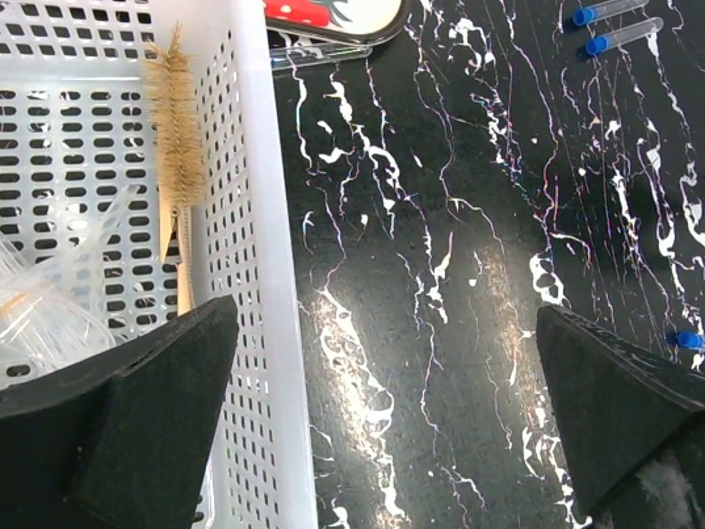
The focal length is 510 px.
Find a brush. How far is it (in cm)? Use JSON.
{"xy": [171, 84], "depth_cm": 27.0}
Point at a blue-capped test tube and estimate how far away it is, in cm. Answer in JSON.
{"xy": [689, 340], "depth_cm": 41.8}
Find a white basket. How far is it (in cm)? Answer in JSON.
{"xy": [71, 3], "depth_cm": 25.2}
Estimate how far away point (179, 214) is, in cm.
29.2
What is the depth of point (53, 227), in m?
0.288
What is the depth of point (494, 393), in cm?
36.4
